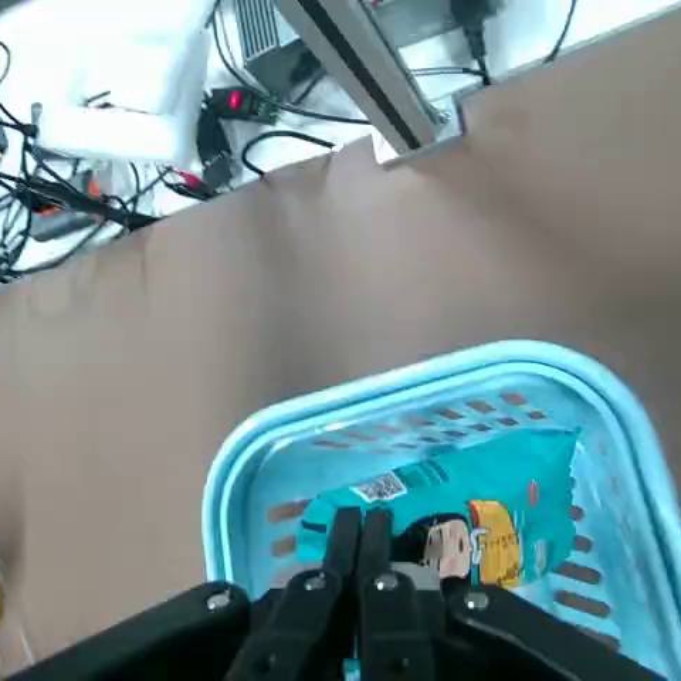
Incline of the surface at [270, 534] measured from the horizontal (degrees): 65
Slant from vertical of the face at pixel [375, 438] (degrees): 17
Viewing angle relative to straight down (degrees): 29
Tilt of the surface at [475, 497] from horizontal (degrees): 57
